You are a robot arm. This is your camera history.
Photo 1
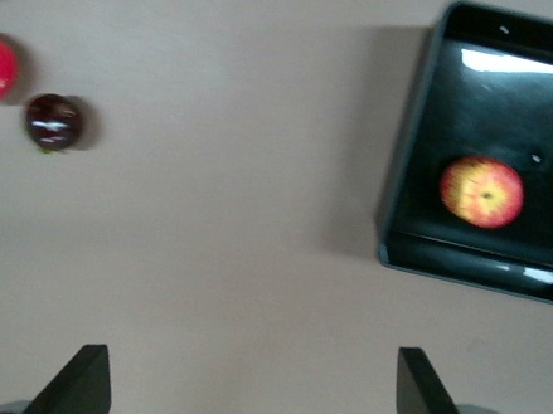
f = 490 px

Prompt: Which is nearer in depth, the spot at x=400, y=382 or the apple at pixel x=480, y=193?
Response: The spot at x=400, y=382.

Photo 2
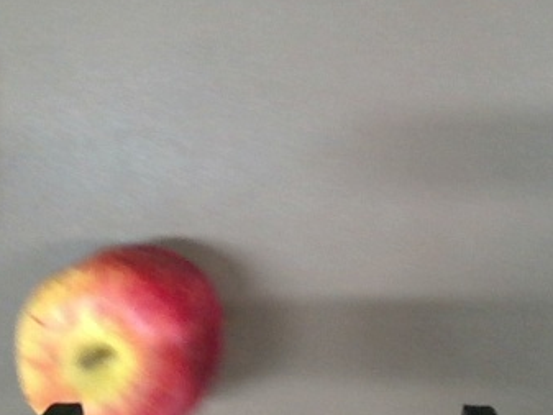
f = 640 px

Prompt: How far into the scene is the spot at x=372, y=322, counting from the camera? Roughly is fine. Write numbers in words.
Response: Two hundred sixty-three millimetres.

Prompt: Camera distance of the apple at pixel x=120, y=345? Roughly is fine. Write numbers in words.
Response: Two hundred thirteen millimetres.

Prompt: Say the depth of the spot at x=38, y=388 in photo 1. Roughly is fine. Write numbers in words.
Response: Six hundred thirty-six millimetres.

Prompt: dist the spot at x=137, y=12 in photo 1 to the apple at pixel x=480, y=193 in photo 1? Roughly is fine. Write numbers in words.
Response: Three hundred ninety-seven millimetres.

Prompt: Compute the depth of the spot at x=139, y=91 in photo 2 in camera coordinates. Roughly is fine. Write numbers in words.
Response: Two hundred sixty-eight millimetres.

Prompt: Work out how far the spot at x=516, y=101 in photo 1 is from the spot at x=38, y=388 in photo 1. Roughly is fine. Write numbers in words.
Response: Six hundred seventy millimetres.

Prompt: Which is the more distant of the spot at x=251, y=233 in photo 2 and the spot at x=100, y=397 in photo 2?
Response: The spot at x=251, y=233 in photo 2.

